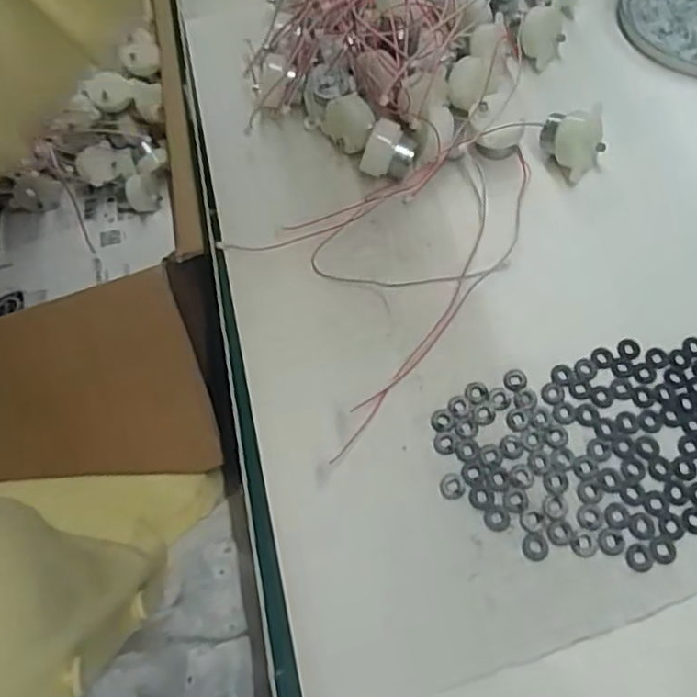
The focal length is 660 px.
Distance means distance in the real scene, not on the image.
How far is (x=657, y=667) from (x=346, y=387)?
0.164 metres

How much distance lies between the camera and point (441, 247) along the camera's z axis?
0.343 meters

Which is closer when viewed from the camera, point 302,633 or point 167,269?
point 302,633

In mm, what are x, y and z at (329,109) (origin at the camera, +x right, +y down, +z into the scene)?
(-11, -140, 371)

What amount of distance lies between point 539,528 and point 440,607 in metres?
0.049

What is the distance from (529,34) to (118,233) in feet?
1.216

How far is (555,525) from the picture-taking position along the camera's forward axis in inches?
10.84

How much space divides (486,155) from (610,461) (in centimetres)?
18.1

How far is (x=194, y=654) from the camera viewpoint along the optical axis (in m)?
0.357

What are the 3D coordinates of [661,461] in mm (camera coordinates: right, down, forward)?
(136, 48, 278)

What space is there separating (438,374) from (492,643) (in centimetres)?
11.0

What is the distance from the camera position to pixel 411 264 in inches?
13.43

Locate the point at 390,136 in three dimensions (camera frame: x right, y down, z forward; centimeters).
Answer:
(2.4, -11.7, 34.8)

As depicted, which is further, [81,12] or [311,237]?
[311,237]

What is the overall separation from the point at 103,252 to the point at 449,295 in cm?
34.7

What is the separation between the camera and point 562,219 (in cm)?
33.9

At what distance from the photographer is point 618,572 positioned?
0.264 meters

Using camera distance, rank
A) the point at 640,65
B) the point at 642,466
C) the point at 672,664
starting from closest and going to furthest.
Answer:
the point at 672,664, the point at 642,466, the point at 640,65

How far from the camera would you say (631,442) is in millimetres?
284

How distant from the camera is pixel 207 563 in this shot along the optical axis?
0.403 m

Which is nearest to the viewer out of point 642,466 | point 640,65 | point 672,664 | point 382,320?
point 672,664

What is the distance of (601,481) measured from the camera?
0.279 meters

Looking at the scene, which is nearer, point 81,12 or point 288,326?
point 81,12
